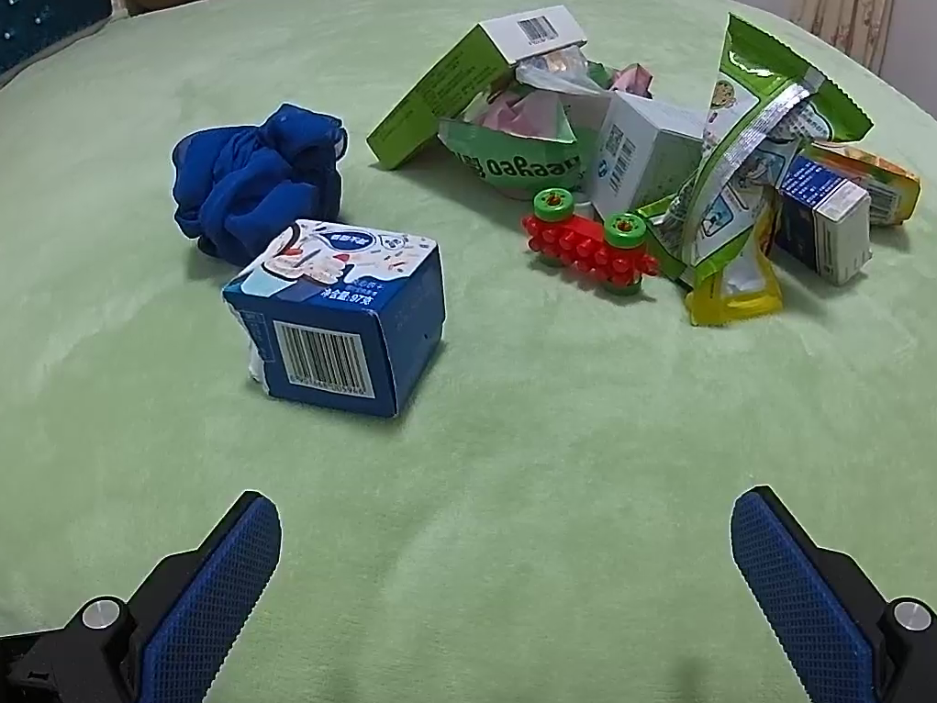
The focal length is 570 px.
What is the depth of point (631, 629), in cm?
15.0
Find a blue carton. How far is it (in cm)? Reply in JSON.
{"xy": [345, 317], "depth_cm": 18.0}
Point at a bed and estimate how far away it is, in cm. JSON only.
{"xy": [597, 445], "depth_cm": 19.8}
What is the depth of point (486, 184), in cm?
35.2
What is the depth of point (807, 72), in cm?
20.1
